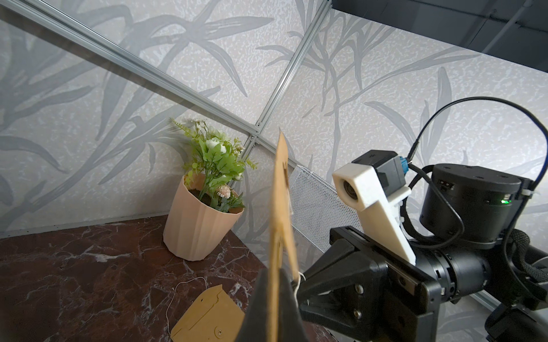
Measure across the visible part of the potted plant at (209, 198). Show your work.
Actual span ≈ 35.4 cm
Endpoints: (205, 256), (215, 129)
Apparent span = √((215 - 205)² + (256 - 129)²) = 127 px
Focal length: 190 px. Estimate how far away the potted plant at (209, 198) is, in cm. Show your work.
Distance = focal length × actual span / apparent span = 190 × 35.4 / 127 = 53.0 cm
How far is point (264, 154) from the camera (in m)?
0.854
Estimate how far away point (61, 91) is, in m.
0.350
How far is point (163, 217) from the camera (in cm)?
63.9
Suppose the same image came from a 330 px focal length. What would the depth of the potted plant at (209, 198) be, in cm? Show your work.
Distance = focal length × actual span / apparent span = 330 × 35.4 / 127 = 92.0 cm
